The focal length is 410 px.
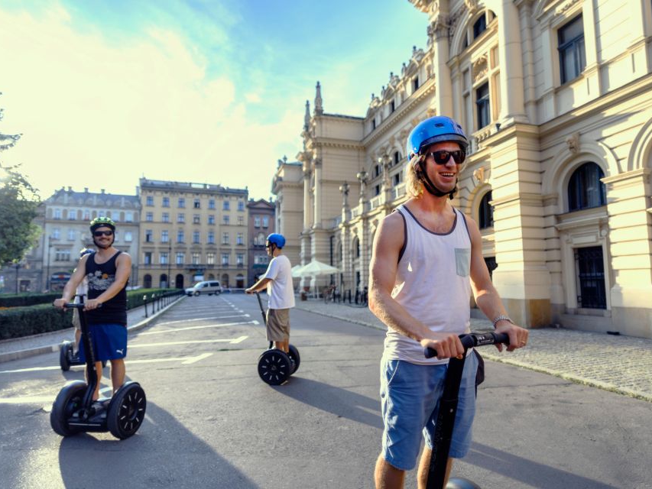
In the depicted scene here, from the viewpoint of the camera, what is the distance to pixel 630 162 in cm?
1006

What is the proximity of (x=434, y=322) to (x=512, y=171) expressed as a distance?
12597 mm

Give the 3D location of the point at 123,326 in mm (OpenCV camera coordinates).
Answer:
(-2001, 813, 4110)

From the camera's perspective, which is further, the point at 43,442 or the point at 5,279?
the point at 5,279

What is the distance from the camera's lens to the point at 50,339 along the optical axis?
10911 mm

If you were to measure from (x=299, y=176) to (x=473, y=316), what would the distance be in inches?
1415

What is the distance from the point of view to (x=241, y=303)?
2957cm

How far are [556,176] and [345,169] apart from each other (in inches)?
1022

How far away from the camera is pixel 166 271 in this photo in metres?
67.8

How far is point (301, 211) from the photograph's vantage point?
158ft

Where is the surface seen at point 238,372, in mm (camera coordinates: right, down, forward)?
(-1402, 2047, 6584)

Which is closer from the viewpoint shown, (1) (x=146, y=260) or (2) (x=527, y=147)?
(2) (x=527, y=147)

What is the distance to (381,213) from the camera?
2507 cm

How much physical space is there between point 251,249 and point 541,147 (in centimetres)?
6404

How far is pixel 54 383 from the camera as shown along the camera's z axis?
6204 mm

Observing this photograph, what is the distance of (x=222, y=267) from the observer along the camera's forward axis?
71050 millimetres

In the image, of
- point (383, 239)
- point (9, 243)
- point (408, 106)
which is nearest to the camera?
point (383, 239)

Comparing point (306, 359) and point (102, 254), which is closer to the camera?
point (102, 254)

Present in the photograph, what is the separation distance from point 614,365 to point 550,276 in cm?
640

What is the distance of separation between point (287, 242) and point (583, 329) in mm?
36592

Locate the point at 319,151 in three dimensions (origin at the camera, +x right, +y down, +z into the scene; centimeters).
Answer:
(-53, -846, 3722)

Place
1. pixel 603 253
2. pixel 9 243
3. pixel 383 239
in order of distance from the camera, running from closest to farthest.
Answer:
pixel 383 239 < pixel 603 253 < pixel 9 243

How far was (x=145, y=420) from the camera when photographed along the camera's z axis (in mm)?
4321
